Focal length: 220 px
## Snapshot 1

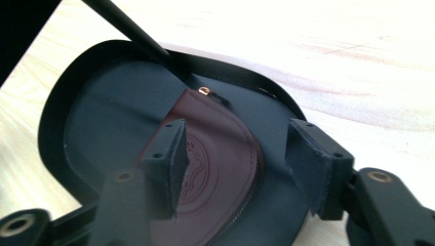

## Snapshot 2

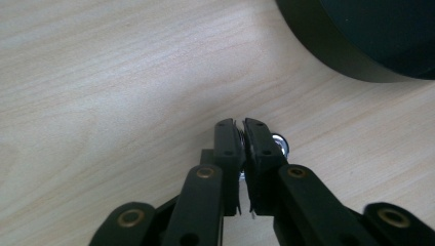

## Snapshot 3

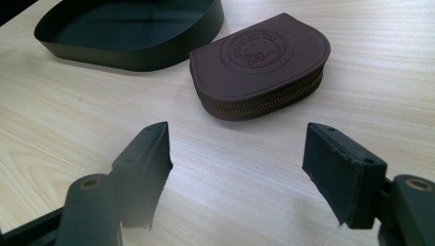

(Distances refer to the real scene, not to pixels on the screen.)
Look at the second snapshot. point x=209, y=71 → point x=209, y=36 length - 2 centimeters
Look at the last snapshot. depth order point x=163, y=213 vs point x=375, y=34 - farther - Point x=375, y=34
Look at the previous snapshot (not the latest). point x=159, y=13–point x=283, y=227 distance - 11 centimeters
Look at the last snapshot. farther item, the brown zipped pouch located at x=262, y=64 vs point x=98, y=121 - Point x=98, y=121
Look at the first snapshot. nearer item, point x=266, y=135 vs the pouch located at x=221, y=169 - The pouch located at x=221, y=169
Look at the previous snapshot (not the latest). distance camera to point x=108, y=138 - 12 centimeters
